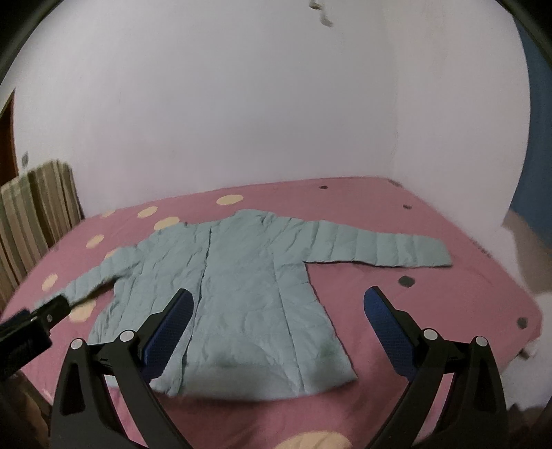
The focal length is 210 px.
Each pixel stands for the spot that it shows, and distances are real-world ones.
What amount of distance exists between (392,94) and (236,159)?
0.832m

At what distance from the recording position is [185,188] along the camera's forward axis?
0.941 m

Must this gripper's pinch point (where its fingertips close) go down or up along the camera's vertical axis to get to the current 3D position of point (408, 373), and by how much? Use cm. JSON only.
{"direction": "down", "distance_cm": 1.8}

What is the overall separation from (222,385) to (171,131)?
3.217 ft

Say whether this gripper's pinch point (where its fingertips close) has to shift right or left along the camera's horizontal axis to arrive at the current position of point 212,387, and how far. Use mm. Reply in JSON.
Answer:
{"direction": "left", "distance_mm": 88}

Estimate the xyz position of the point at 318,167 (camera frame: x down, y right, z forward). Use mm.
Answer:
(-301, 180, 936)

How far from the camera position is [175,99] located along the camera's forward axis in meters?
0.728

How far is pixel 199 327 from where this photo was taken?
300 millimetres

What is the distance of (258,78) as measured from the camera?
724mm

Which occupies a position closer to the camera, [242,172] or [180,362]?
[180,362]

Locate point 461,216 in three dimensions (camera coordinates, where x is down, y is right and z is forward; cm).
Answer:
(-5.8, 64.9, 54.7)

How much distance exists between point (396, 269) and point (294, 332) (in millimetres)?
257

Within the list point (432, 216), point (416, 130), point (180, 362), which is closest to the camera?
point (180, 362)

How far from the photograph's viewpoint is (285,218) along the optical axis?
2.026ft

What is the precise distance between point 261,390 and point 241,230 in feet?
1.406

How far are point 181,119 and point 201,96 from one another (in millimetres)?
136

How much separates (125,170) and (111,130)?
244mm

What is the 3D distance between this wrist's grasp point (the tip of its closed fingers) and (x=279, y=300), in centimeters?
23.9

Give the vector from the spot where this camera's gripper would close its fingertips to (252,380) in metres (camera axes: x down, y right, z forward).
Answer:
(0.152, -0.036, 0.093)

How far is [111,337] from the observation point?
26.1 centimetres

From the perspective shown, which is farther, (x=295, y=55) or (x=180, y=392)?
(x=295, y=55)

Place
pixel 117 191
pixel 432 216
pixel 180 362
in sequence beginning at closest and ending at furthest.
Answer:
pixel 180 362, pixel 432 216, pixel 117 191

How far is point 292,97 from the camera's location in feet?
2.548

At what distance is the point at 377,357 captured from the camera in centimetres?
24.1

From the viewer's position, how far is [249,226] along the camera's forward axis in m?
0.590

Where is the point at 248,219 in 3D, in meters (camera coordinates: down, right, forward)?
(-0.040, -0.090, 0.621)

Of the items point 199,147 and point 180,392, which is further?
point 199,147
